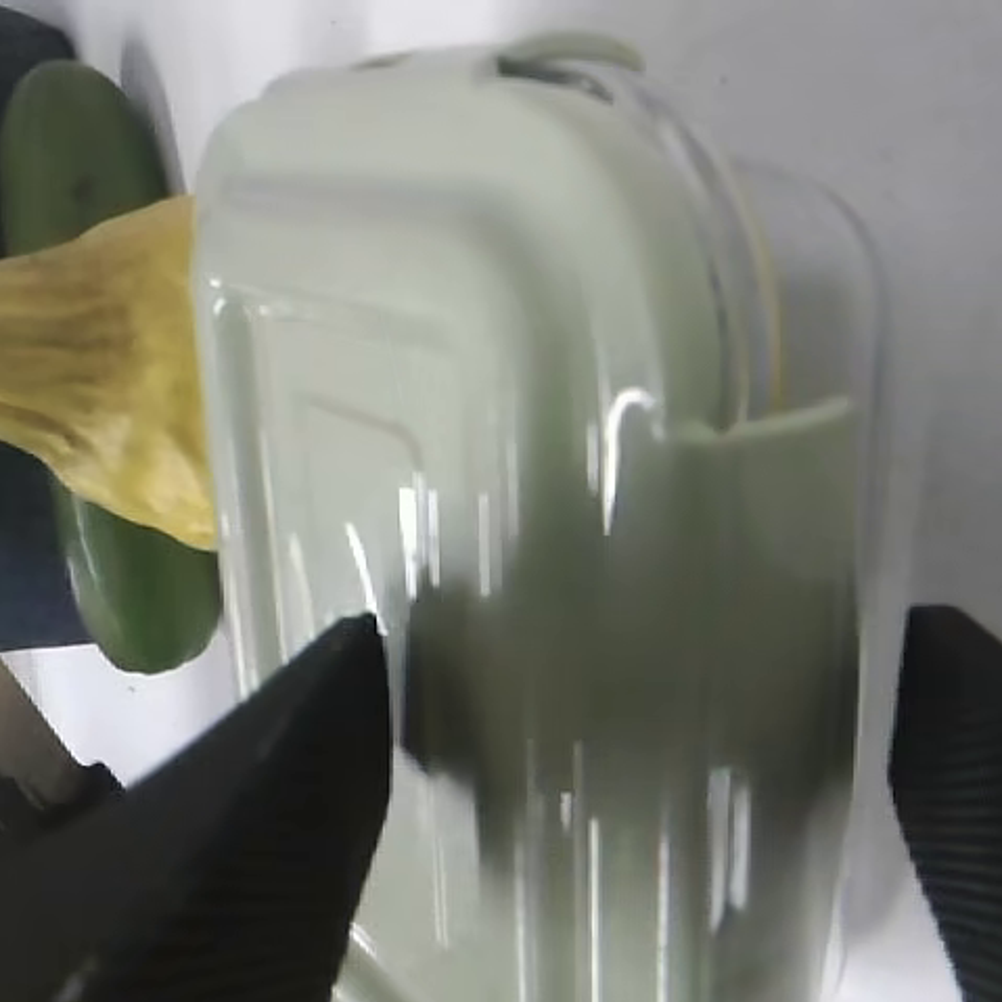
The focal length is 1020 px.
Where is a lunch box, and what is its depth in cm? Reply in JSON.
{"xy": [542, 542], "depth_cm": 9.8}
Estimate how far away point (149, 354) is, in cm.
19.5
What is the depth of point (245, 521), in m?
0.15
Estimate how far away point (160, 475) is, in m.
0.20
